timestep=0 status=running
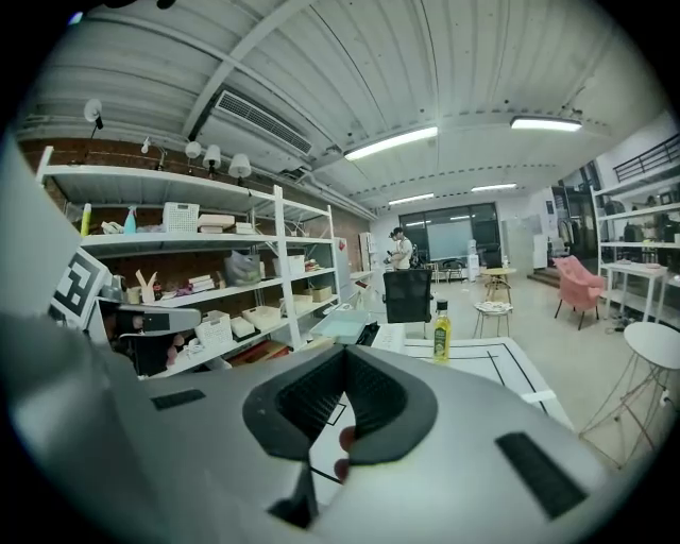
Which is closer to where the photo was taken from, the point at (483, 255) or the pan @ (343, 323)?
The pan @ (343, 323).
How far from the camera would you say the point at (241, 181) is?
1.3 m.
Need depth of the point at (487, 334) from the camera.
1.6 m.
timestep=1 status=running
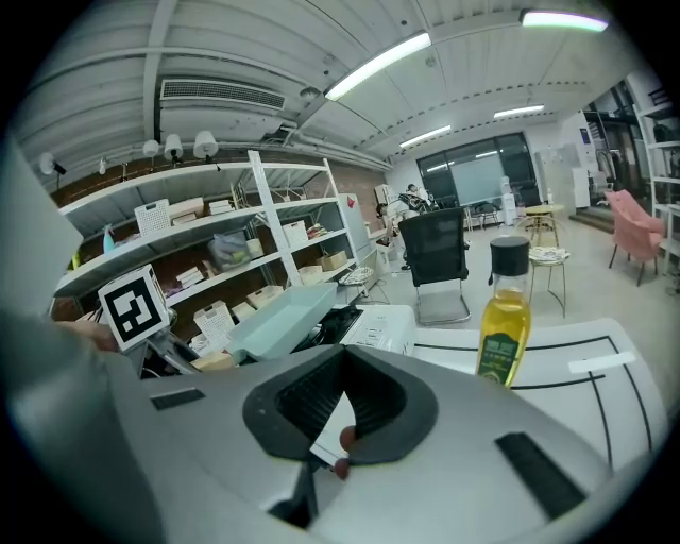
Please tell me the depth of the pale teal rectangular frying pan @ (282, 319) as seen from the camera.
0.3 m.
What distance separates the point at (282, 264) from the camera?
2.0 m.
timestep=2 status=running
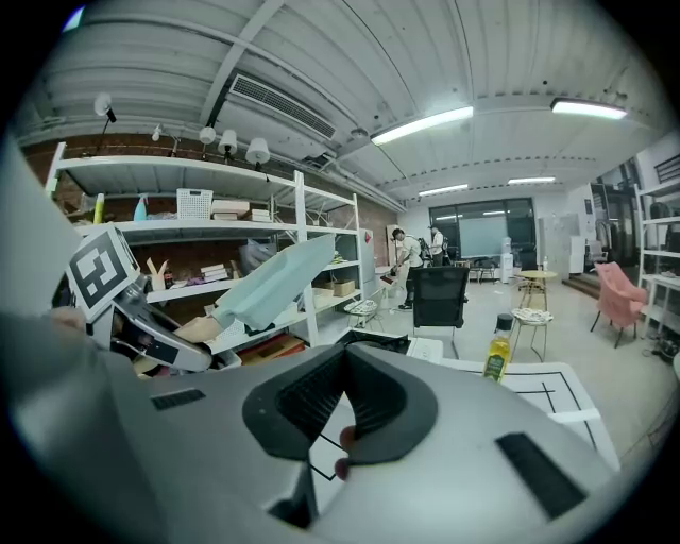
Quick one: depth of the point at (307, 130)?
1.6 m.
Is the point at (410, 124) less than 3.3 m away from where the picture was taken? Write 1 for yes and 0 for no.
1
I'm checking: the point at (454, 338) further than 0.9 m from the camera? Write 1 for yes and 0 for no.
1
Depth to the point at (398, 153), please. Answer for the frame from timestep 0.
2.4 m.
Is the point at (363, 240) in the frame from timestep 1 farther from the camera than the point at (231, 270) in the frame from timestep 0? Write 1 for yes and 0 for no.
1
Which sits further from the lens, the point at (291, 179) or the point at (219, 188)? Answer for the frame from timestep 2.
The point at (291, 179).
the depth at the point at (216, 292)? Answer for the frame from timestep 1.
1.4 m.
